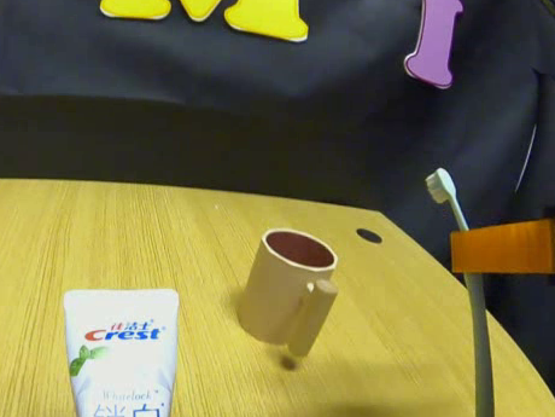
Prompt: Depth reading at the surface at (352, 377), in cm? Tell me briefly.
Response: The surface at (352, 377) appears at a camera distance of 33.3cm.

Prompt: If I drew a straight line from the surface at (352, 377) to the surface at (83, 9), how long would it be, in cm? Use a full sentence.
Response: The segment joining the surface at (352, 377) and the surface at (83, 9) has a length of 67.2cm.

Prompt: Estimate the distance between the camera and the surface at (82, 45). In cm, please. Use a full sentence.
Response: From the viewpoint of this photo, the surface at (82, 45) is 51.5cm away.

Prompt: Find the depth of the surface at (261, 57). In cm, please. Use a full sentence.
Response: The surface at (261, 57) has a depth from the camera of 63.3cm.

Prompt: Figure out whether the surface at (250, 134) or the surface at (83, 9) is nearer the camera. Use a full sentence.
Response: Between the surface at (83, 9) and the surface at (250, 134), the lens is nearest to the surface at (83, 9).

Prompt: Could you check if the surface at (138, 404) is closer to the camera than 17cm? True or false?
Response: true

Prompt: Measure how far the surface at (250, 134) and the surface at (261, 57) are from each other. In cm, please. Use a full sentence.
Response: The actual distance between the surface at (250, 134) and the surface at (261, 57) is close to 16.0cm.

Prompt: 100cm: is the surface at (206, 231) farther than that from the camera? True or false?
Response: false

